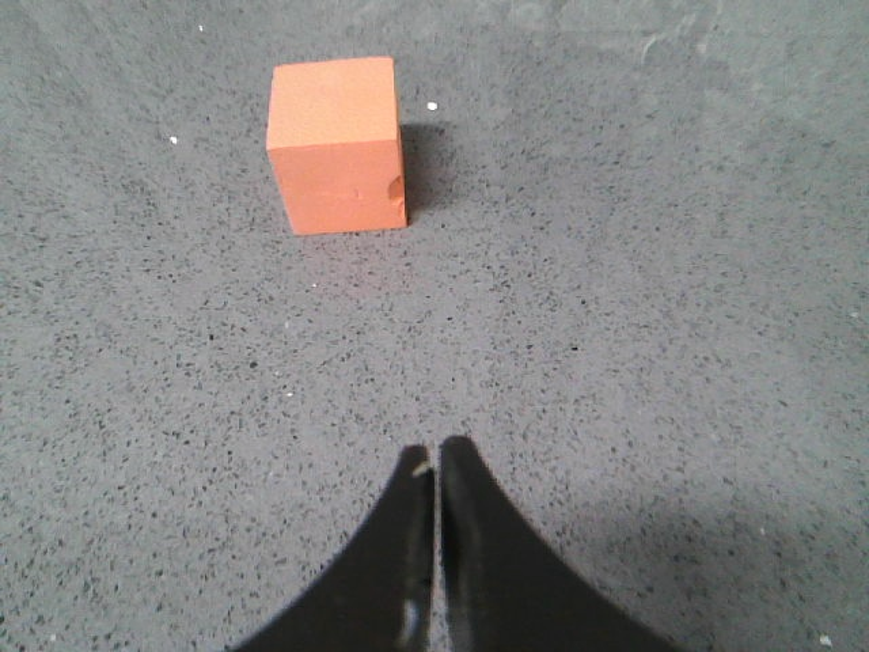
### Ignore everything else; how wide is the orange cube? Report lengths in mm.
60 mm

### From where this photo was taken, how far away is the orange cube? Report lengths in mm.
300 mm

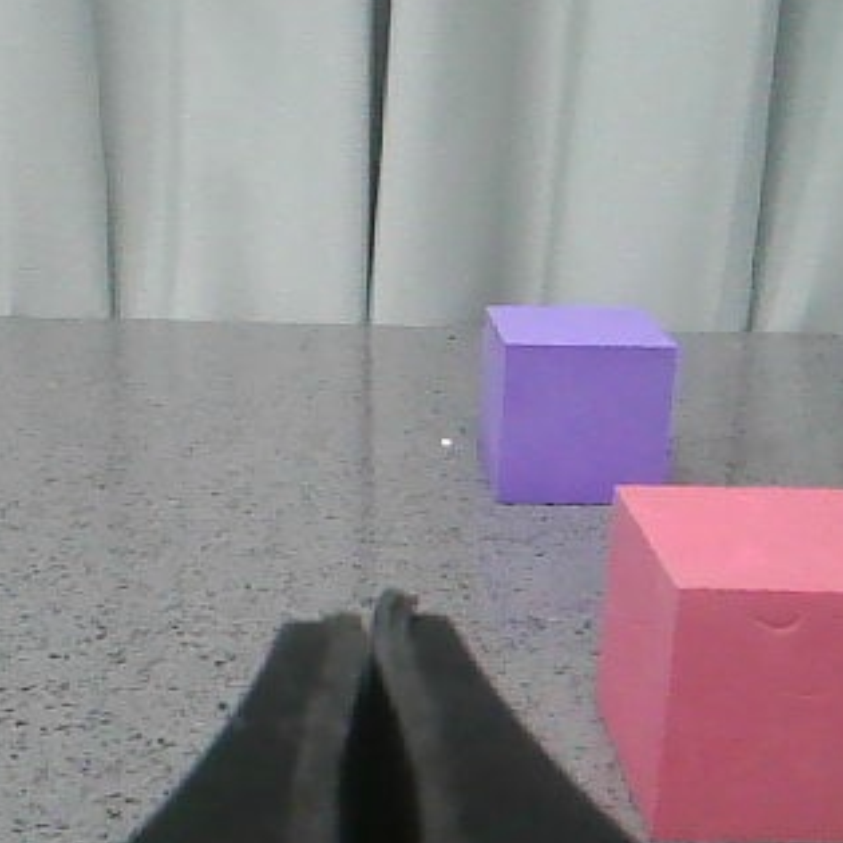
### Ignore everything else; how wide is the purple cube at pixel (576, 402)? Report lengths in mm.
67 mm

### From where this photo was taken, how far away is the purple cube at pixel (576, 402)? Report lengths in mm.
465 mm

